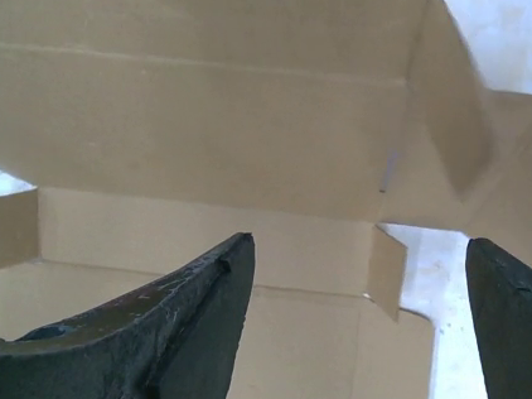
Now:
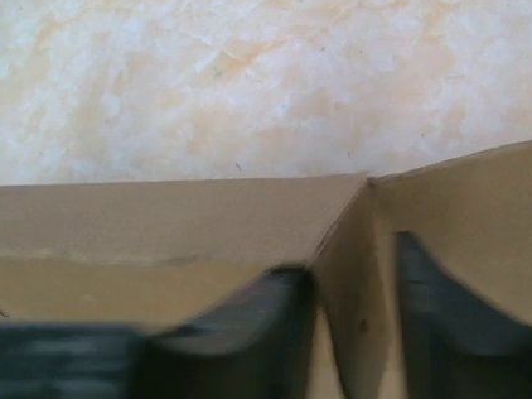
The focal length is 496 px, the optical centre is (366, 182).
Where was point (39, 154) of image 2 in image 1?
hidden
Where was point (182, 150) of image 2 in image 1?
hidden
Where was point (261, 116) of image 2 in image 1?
hidden
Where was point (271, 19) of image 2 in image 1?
out of view
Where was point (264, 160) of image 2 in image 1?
hidden
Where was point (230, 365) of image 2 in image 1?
on the gripper
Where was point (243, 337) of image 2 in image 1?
on the gripper
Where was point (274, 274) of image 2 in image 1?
on the gripper
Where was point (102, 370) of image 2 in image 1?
on the gripper
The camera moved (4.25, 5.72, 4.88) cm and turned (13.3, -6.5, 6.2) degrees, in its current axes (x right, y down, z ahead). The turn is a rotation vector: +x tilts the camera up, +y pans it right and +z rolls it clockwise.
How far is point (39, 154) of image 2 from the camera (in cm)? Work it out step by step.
Same point in image 1: hidden, so can't triangulate
Depth ≈ 40.3 cm
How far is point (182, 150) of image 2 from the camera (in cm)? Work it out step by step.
Same point in image 1: hidden, so can't triangulate
Depth ≈ 37.7 cm
